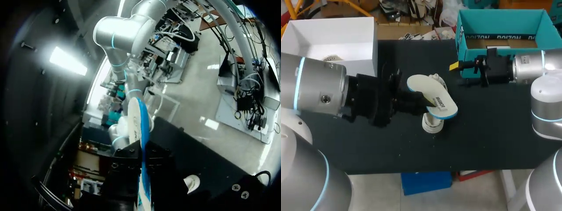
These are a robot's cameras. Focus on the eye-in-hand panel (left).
Judging by eye, the surface at x=89, y=108 is 4.75 m from the camera.
The estimated depth of the surface at x=209, y=81 from the camera is 1.10 m.
The image puts the surface at x=92, y=127 at a depth of 1.67 m.
